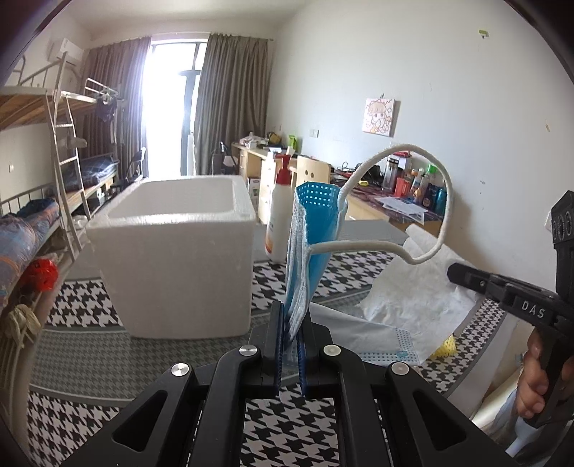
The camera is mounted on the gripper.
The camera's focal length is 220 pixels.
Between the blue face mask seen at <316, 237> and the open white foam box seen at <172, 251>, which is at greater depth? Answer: open white foam box
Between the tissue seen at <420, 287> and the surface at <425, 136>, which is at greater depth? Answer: surface at <425, 136>
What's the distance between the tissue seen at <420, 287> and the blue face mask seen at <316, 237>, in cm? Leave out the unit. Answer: 15.9
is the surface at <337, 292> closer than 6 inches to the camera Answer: no
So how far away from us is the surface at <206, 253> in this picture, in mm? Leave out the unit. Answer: 195
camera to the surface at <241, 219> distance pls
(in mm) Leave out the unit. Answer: 190
